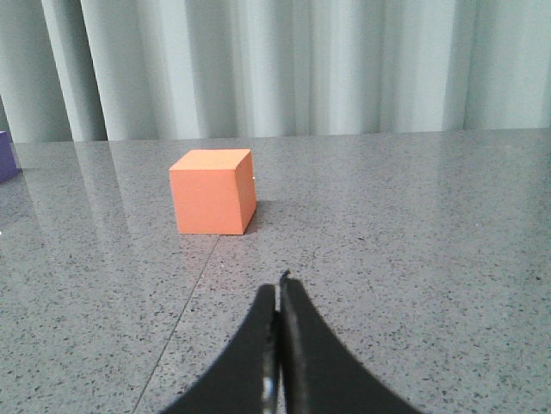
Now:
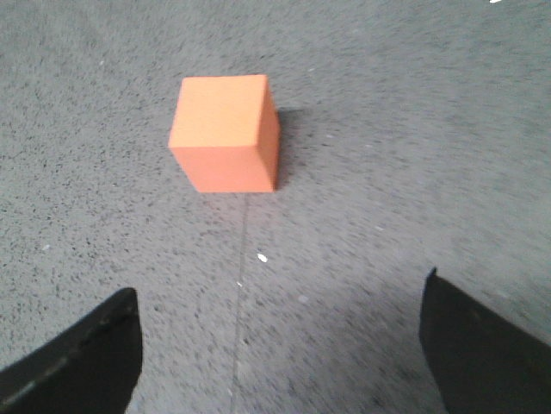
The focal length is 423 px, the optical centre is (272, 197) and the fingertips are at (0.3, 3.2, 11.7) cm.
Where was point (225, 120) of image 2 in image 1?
[216, 162]
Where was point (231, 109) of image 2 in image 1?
[221, 159]
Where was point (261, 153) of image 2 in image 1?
[238, 183]
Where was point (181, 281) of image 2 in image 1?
[144, 277]
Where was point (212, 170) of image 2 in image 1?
[196, 200]
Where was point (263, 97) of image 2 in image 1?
[247, 158]
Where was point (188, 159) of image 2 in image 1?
[181, 184]
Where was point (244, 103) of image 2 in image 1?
[232, 158]
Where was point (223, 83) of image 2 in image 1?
[218, 151]
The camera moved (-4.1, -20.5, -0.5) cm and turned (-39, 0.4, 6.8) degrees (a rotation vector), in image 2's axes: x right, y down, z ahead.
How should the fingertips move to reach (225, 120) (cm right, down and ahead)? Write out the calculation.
Same point in image 1: (216, 162)
Lens distortion: small
With the camera's turn undone = (216, 162) rotated by (39, -0.4, -6.8) degrees = (164, -195)
Parallax in y = -195 − 120 = -315 px
Pixels from centre = -195 − 197 = -392 px
Depth = (focal length × move down − pixels from centre × move ahead) ÷ parallax = (423 × (-20.5) − (-392) × (-0.5)) ÷ (-315) = (-8671.5 − 196) ÷ (-315) = -8867.5 ÷ (-315) = 28.2 cm
Right of the camera = (x − centre x) × depth ÷ focal length = (225 − 272) × 28.2 ÷ 423 = -3.1 cm
Down from the camera = (y − centre y) × depth ÷ focal length = (120 − 197) × 28.2 ÷ 423 = -5.1 cm
From the fingertips = (right, down, depth) − fingertips = (-3.1, -5.1, 28.2) − (0.3, 3.2, 11.7) = (-3.4, -8.3, 16.5) cm
Would closing now pinch that exact spot? no
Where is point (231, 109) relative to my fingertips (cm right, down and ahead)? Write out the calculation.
Same point in image 1: (221, 159)
Lens distortion: small
With the camera's turn undone = (221, 159) rotated by (39, -0.4, -6.8) degrees = (170, -202)
Parallax in y = -202 − 109 = -311 px
Pixels from centre = -202 − 197 = -399 px
Depth = (focal length × move down − pixels from centre × move ahead) ÷ parallax = (423 × (-20.5) − (-399) × (-0.5)) ÷ (-311) = (-8671.5 − 199.5) ÷ (-311) = -8871 ÷ (-311) = 28.5 cm
Right of the camera = (x − centre x) × depth ÷ focal length = (231 − 272) × 28.5 ÷ 423 = -2.8 cm
Down from the camera = (y − centre y) × depth ÷ focal length = (109 − 197) × 28.5 ÷ 423 = -5.9 cm
From the fingertips = (right, down, depth) − fingertips = (-2.8, -5.9, 28.5) − (0.3, 3.2, 11.7) = (-3.1, -9.1, 16.8) cm
Would closing now pinch that exact spot? no
